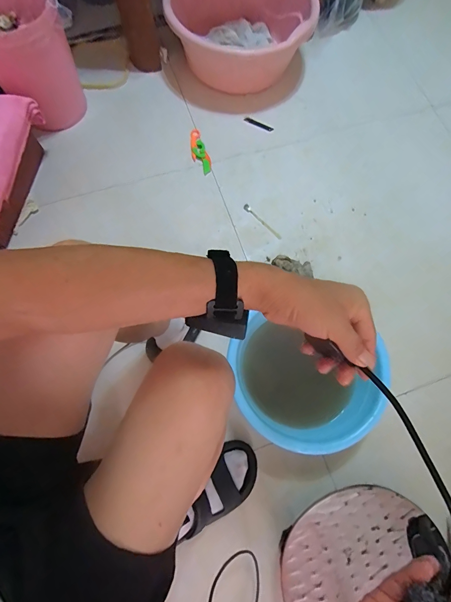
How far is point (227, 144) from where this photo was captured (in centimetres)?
104.4

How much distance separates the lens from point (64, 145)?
39.94 inches

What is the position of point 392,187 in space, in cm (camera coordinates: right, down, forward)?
(50.3, -34.2, 97.4)

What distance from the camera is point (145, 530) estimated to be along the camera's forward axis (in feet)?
1.101

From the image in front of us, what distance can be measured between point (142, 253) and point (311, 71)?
45.57 inches

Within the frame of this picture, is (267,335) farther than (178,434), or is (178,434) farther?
(267,335)

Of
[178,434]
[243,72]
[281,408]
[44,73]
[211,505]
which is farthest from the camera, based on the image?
[243,72]

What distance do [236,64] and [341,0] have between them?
46.0 cm

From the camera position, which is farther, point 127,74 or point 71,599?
point 127,74

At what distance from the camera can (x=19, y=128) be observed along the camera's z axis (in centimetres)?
84.3

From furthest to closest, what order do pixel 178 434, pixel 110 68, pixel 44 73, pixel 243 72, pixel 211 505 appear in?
pixel 110 68, pixel 243 72, pixel 44 73, pixel 211 505, pixel 178 434

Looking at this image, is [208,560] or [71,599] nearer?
[71,599]

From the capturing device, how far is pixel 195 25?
1065 millimetres

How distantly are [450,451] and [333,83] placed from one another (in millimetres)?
1143

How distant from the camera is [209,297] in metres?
0.313

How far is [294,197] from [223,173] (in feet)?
0.766

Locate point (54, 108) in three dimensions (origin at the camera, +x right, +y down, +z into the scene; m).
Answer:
(-0.537, -0.602, 1.013)

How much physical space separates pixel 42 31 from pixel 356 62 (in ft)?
3.208

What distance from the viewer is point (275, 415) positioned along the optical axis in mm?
795

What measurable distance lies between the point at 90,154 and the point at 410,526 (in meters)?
1.236

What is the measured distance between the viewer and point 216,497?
2.163 feet

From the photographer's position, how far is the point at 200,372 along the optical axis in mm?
382

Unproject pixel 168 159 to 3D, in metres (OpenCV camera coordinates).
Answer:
(-0.181, -0.447, 1.022)
